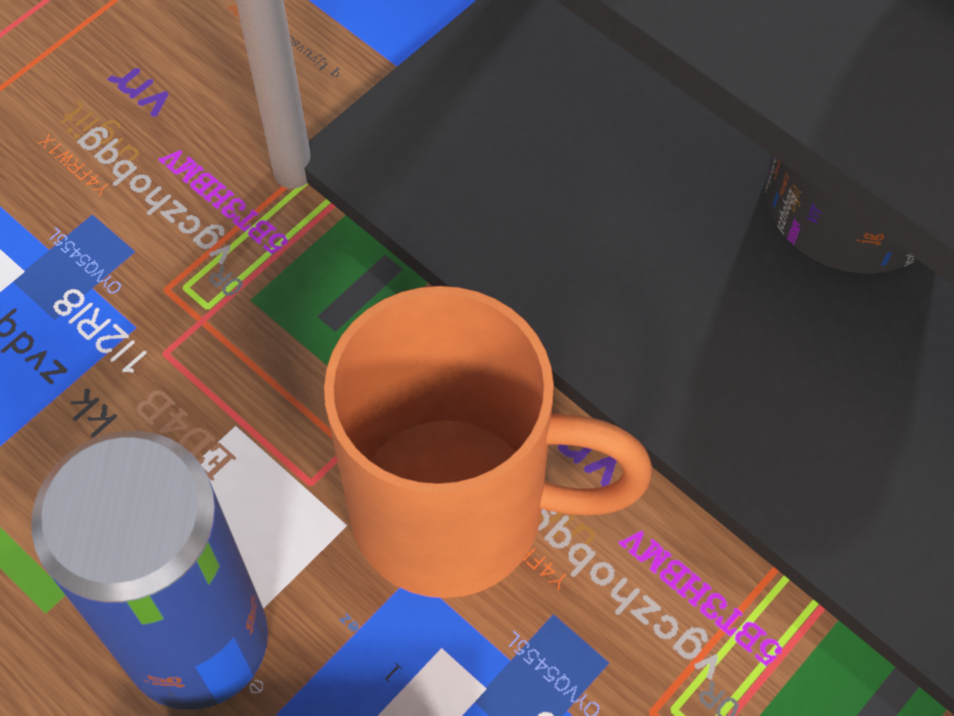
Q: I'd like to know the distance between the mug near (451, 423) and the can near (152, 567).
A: It's about 18.6 cm.
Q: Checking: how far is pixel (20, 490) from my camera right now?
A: That's 58.2 cm.
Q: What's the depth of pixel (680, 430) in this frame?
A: Approximately 58.0 cm.
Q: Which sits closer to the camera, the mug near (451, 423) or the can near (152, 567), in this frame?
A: the can
